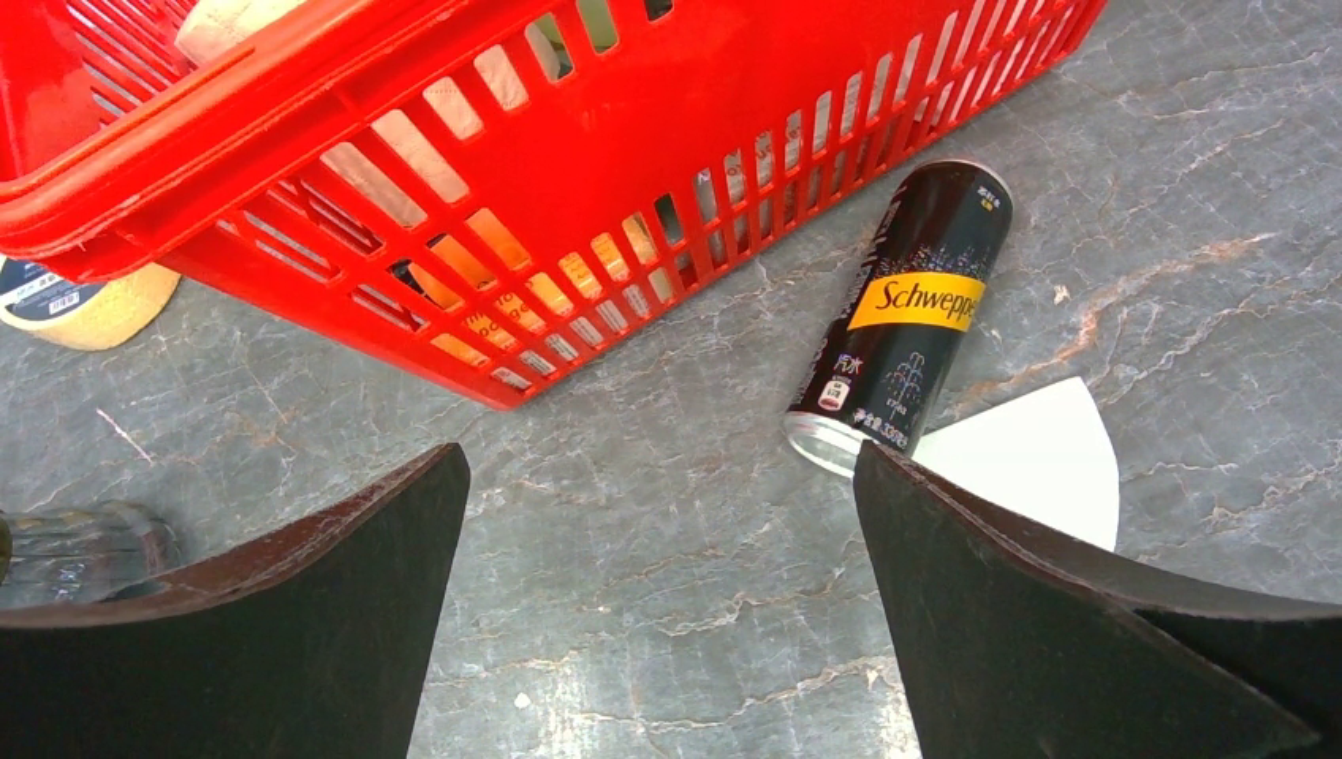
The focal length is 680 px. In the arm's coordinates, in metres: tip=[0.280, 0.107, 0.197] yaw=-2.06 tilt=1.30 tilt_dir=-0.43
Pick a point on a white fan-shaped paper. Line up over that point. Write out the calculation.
White fan-shaped paper: at (1029, 459)
Going straight down, the gripper lands at: (748, 574)
Gap right in the picture ≈ 0.131 m
Gap up in the picture ≈ 0.046 m
Picture right, in the arm's axes = (cos(yaw), sin(yaw)) = (cos(-2.06), sin(-2.06)) = (-0.470, -0.883)
Picture up, in the arm's axes = (-sin(yaw), cos(yaw)) = (0.883, -0.470)
Move = gap right × picture right + gap up × picture up = 0.131 × (-0.470, -0.883) + 0.046 × (0.883, -0.470) = (-0.021, -0.137) m
Target = tip + move = (0.280, 0.107) + (-0.021, -0.137) = (0.259, -0.030) m
Distance to move = √((-0.021)² + (-0.137)²) = 0.139 m
Lined up to begin with (within 0.02 m)? 0.139 ≥ 0.02, so no
